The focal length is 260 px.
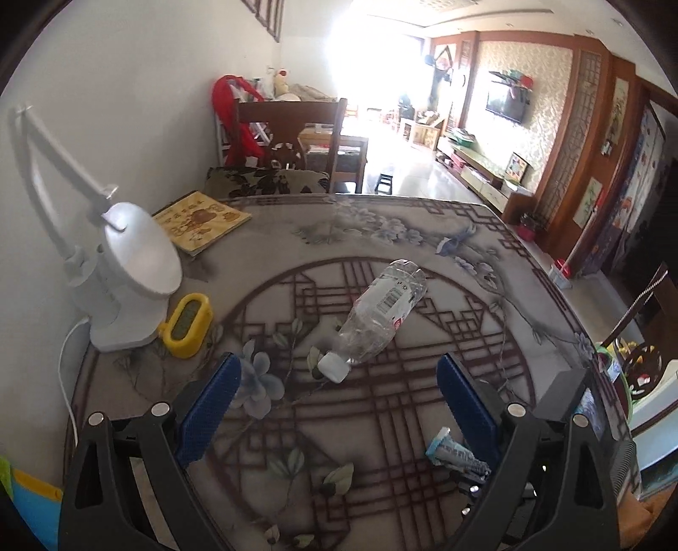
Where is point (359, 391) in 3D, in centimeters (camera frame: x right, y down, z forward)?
(2.2, 11.4, 26.5)

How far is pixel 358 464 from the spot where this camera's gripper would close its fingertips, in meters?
0.158

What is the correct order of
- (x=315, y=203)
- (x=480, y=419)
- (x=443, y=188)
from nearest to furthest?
1. (x=480, y=419)
2. (x=315, y=203)
3. (x=443, y=188)

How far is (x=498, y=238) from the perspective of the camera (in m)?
0.531

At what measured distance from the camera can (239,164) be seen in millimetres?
879

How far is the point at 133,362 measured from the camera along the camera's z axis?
247 millimetres

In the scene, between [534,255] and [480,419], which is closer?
[480,419]

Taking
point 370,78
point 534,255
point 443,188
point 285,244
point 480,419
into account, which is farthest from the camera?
point 370,78

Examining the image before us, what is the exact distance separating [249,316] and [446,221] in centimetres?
46.6

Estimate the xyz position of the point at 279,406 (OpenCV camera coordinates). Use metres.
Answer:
(-0.062, 0.125, 0.244)

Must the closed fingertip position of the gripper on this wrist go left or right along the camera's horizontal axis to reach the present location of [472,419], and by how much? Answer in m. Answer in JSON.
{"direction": "right", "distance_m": 0.047}

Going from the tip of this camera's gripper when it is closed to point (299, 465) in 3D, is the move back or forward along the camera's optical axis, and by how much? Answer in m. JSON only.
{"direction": "forward", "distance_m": 0.072}

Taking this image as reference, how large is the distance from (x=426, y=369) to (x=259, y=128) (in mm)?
990

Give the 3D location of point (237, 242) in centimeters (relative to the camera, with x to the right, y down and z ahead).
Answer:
(-17.9, -7.6, 43.1)

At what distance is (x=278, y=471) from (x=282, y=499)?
0.100ft

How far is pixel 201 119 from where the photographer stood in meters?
0.665

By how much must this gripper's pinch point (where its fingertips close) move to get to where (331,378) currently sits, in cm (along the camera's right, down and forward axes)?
(-0.8, 6.1, 12.8)

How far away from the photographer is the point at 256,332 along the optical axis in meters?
0.308

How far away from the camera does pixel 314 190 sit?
2.257 feet

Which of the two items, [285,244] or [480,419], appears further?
[285,244]

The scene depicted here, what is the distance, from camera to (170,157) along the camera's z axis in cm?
52.7

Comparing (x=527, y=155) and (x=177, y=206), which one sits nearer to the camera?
(x=177, y=206)

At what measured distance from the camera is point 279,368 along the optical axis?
0.277m

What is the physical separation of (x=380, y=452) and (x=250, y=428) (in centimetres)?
13.2

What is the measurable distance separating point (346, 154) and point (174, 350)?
6.559 feet

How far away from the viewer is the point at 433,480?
0.194 metres

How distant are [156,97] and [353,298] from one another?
0.646 meters
